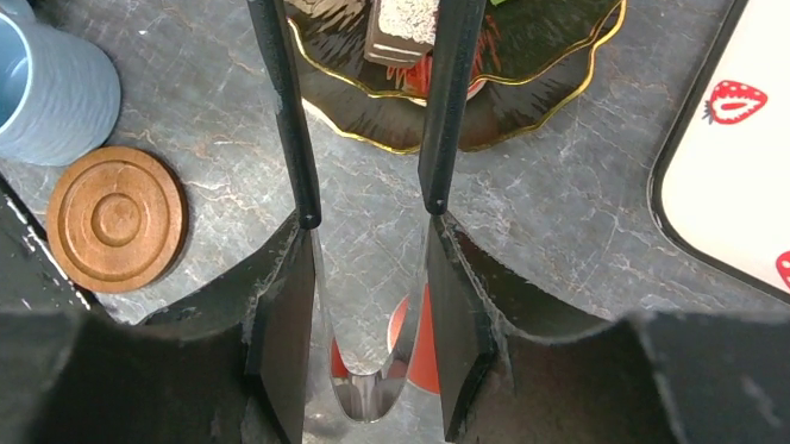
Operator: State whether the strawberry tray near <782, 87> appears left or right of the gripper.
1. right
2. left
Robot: 1.
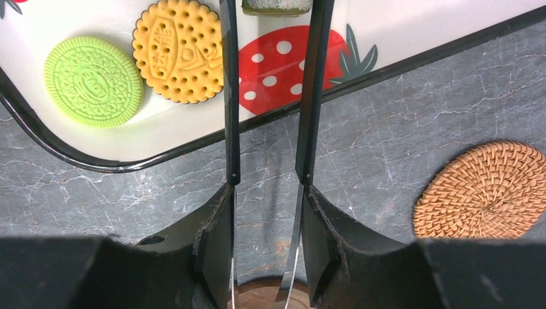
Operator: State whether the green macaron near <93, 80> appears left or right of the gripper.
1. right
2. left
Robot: 2.
